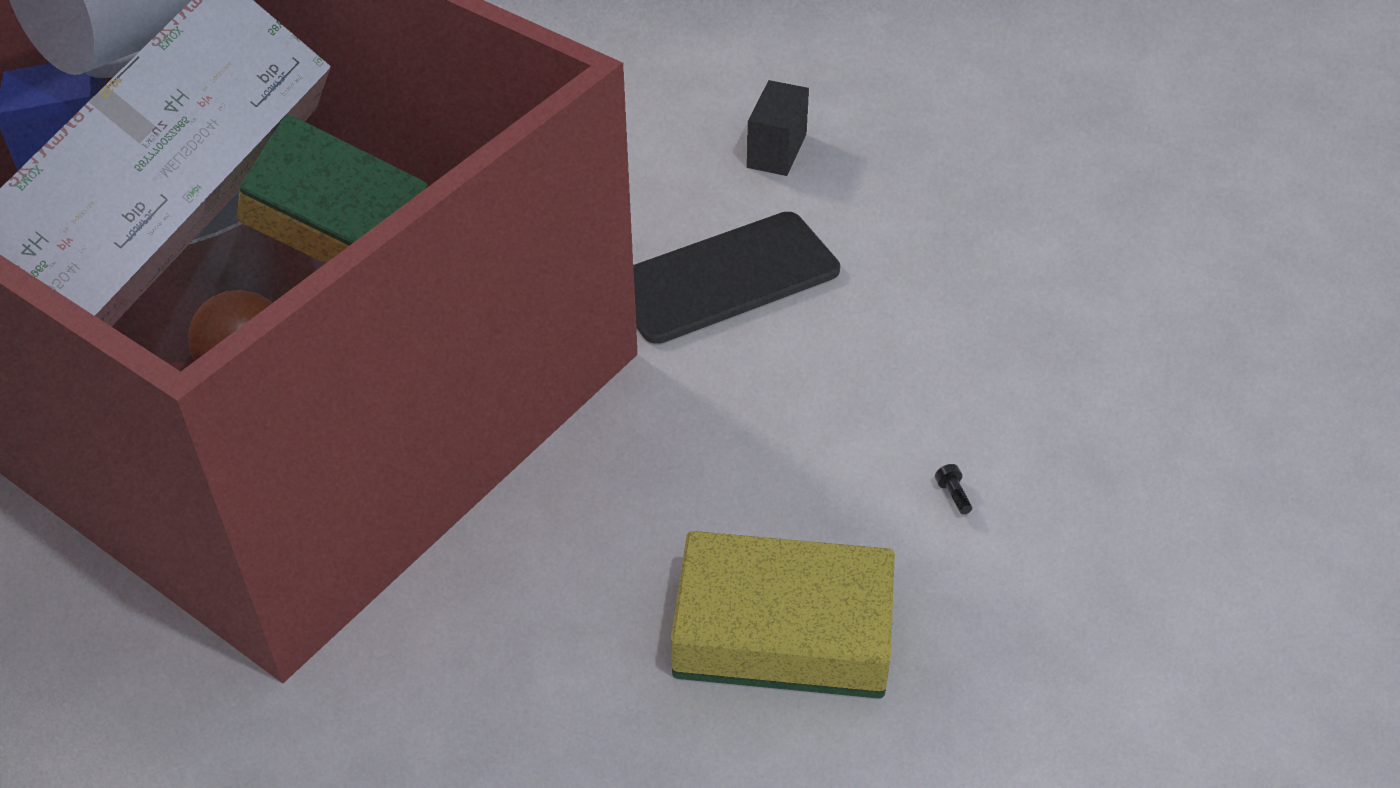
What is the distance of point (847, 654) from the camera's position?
78.3 cm

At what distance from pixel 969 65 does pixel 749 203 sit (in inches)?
9.25

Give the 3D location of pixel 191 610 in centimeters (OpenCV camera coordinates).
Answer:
(-27.4, 11.7, 83.8)

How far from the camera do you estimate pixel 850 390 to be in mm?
956

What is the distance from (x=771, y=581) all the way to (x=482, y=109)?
0.321 m

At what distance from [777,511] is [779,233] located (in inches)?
9.11

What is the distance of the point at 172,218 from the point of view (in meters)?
0.823

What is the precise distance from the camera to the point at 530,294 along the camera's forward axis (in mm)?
843

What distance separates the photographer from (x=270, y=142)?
0.843m

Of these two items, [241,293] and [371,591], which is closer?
[371,591]

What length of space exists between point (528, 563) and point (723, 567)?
118mm

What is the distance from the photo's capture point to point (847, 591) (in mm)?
809

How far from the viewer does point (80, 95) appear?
0.898 metres

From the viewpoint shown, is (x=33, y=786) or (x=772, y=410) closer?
(x=33, y=786)

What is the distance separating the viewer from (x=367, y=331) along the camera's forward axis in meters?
0.739

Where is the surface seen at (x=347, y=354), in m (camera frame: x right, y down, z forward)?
(-0.167, -0.019, 0.735)

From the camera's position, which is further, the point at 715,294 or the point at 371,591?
the point at 715,294
